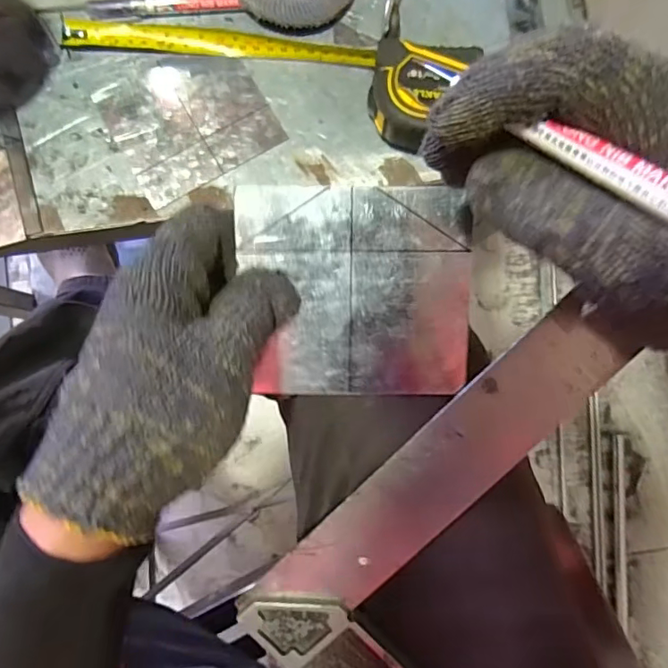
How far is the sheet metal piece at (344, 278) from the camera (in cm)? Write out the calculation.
Edges: (237, 264), (470, 264)
True span ≈ 11.1 cm
Apparent span = 470 - 237 = 233 px
Focal length ≈ 520 px
Depth = focal length · true span / apparent span = 520 · 11.1 / 233 = 24.8 cm
